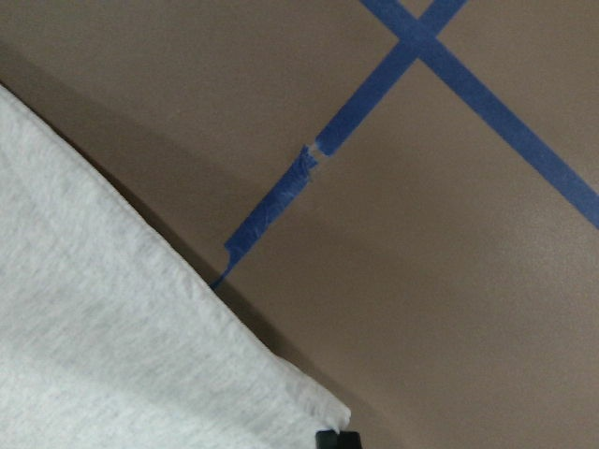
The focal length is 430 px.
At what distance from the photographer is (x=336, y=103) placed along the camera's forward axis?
0.599 ft

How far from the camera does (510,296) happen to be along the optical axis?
19.2cm

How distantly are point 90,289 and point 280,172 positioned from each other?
94 millimetres

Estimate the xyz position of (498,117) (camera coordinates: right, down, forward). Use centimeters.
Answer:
(8.3, -4.4, 18.1)

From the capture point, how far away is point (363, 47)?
7.04 inches

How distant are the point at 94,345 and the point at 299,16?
0.528ft

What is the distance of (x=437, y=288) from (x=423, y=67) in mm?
95

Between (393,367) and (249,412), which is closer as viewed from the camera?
(249,412)

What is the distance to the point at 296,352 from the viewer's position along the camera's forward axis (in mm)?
200

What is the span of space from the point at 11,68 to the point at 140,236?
0.09 m

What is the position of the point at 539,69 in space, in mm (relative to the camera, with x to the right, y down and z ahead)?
(98, -63, 177)

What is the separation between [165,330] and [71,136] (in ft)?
0.31

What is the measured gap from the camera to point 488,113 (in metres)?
0.18

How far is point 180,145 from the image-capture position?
0.19 meters

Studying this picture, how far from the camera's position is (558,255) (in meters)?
0.19

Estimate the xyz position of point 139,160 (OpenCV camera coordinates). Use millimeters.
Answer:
(-70, -27, 189)

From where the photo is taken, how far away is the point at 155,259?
0.18 m

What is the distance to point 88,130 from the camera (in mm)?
188

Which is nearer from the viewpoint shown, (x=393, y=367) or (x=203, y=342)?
(x=203, y=342)

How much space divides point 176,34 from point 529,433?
0.783 feet
